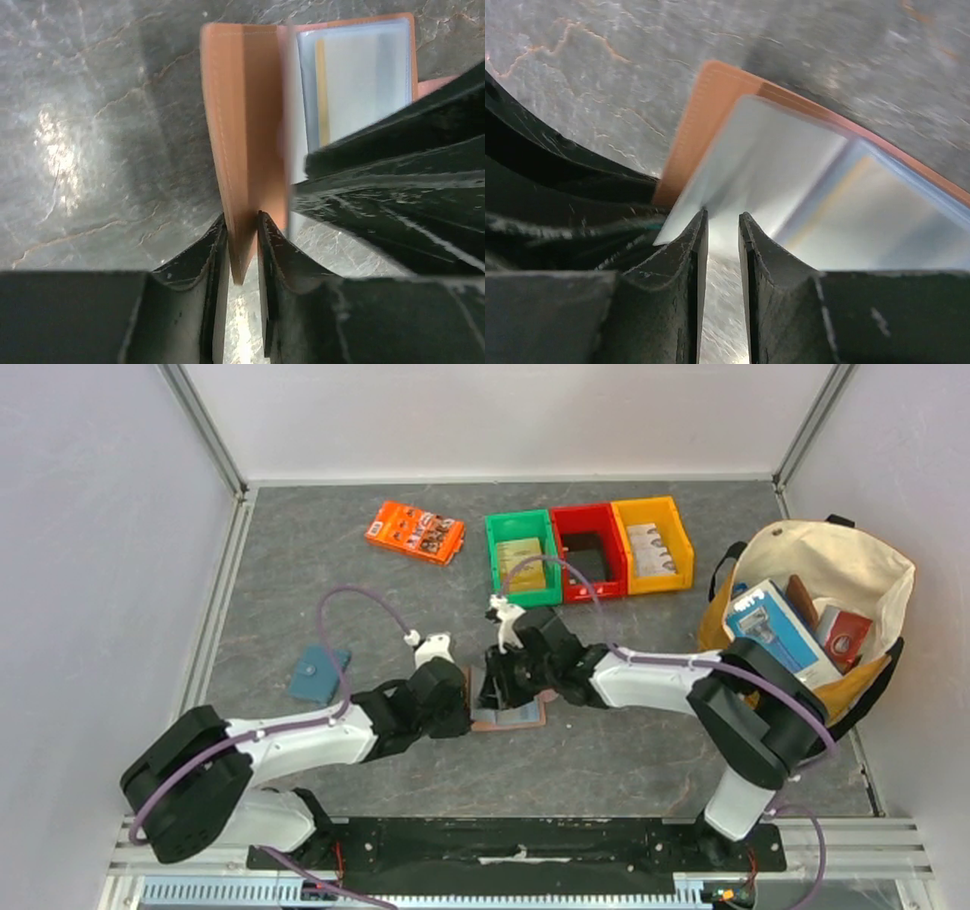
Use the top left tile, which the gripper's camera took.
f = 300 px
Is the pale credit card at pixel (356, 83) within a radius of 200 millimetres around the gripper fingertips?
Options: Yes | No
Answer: Yes
